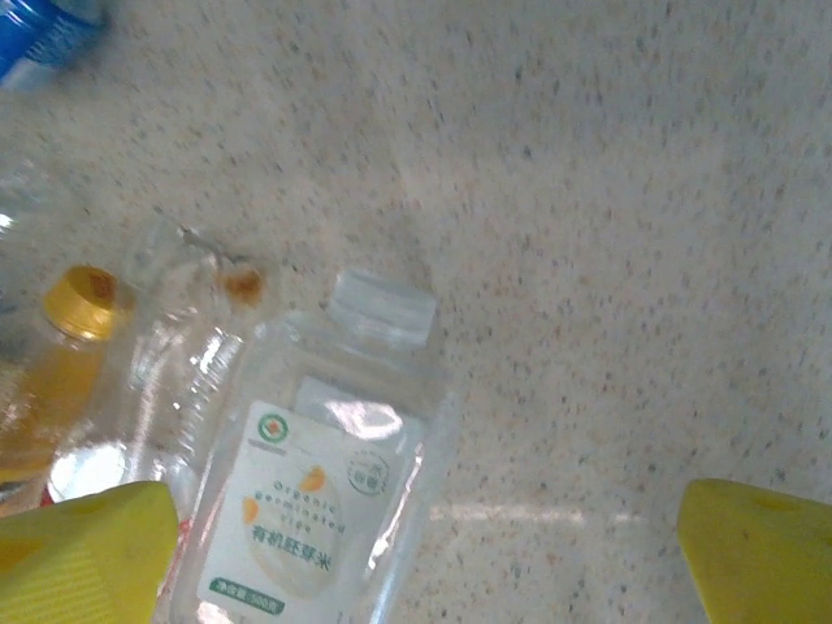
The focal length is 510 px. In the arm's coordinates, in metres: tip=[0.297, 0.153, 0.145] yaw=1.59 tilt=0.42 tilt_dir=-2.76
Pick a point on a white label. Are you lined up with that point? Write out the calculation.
White label: pixel (310, 488)
Spot straight below the gripper: (470, 373)
Error right in the image: about -0.057 m
Error up in the image: about -0.035 m
Image right, in the arm's axes = (cos(yaw), sin(yaw)) = (cos(1.59), sin(1.59)) = (-0.019, 1.000)
Image up, in the arm's axes = (-sin(yaw), cos(yaw)) = (-1.000, -0.019)
Move = error right * image right + error up * image up = -0.057 * (-0.019, 1.000) + (-0.035) * (-1.000, -0.019) = (0.036, -0.056) m
New position = tip + move = (0.297, 0.153) + (0.036, -0.056) = (0.333, 0.097) m
Length of the move = sqrt(0.036^2 + (-0.056)^2) = 0.067 m
Lined up (within 0.02 m)? 0.067 >= 0.02, so no
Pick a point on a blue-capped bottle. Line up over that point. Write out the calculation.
Blue-capped bottle: pixel (44, 33)
Spot straight below the gripper: (470, 373)
Error right in the image: about -0.166 m
Error up in the image: about 0.141 m
Image right, in the arm's axes = (cos(yaw), sin(yaw)) = (cos(1.59), sin(1.59)) = (-0.019, 1.000)
Image up, in the arm's axes = (-sin(yaw), cos(yaw)) = (-1.000, -0.019)
Move = error right * image right + error up * image up = -0.166 * (-0.019, 1.000) + 0.141 * (-1.000, -0.019) = (-0.138, -0.169) m
New position = tip + move = (0.297, 0.153) + (-0.138, -0.169) = (0.159, -0.016) m
Length of the move = sqrt((-0.138)^2 + (-0.169)^2) = 0.218 m
Already lined up (within 0.02 m)? 0.218 >= 0.02, so no
